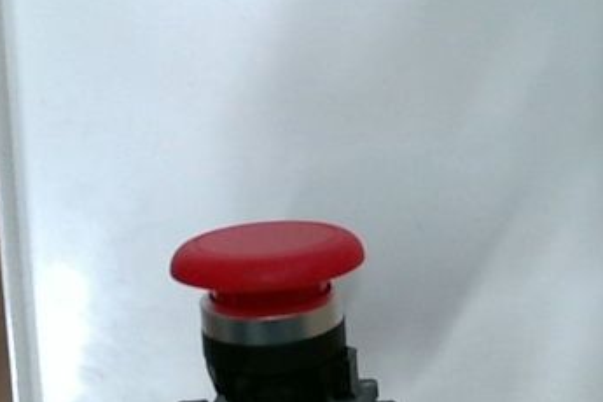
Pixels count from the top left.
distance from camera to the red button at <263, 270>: 0.13 m
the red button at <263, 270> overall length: 0.04 m
